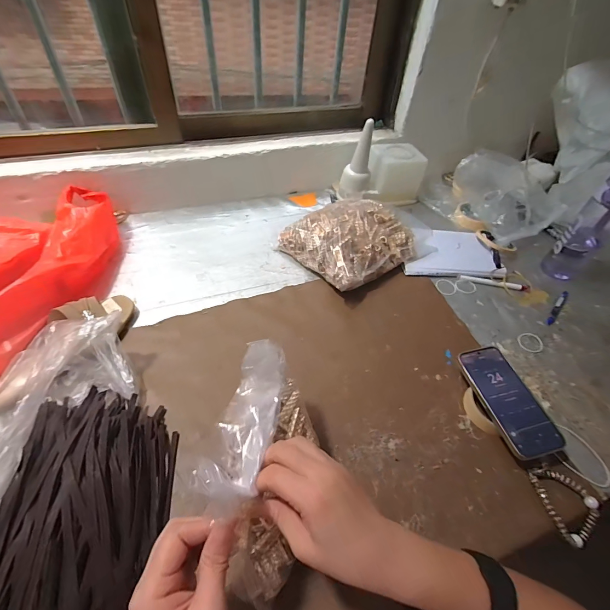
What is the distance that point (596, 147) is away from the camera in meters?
0.837

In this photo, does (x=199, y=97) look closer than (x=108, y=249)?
No

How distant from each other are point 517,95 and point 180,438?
3.558 ft

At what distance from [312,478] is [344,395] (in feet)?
0.728

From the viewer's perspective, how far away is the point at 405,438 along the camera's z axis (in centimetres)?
45.3

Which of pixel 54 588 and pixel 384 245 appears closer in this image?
pixel 54 588

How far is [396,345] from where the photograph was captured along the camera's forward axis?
556 mm

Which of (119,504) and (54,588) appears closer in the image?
(54,588)

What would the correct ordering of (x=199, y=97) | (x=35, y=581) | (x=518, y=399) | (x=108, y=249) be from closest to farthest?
1. (x=35, y=581)
2. (x=518, y=399)
3. (x=108, y=249)
4. (x=199, y=97)

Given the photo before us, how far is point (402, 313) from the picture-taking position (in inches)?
23.87

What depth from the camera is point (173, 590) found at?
230 mm

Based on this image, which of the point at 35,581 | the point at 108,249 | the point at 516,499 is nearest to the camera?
the point at 35,581

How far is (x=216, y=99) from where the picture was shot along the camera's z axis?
0.806m

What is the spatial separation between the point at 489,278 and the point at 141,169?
2.475 ft

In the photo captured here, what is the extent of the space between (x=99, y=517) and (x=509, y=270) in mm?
798

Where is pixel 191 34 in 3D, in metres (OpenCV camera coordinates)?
(-0.243, -0.578, 0.707)

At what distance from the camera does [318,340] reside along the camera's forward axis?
0.554 metres

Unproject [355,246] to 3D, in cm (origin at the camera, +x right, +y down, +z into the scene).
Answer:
(9.6, -11.2, 63.6)

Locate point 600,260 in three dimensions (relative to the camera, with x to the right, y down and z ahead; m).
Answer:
(0.664, -0.099, 0.744)

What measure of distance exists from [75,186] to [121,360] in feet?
1.406

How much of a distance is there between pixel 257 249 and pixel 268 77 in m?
0.531

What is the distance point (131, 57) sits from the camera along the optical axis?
2.023 feet

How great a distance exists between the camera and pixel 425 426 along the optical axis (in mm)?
467
